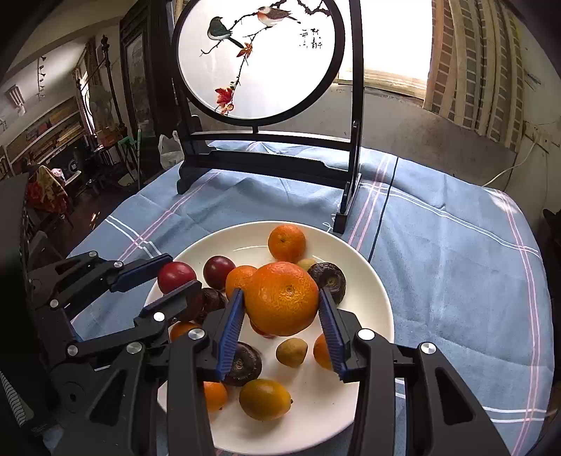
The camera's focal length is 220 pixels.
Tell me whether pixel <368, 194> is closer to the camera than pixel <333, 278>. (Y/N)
N
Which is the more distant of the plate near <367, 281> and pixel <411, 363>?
the plate near <367, 281>
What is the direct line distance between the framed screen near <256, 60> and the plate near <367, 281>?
33.9 centimetres
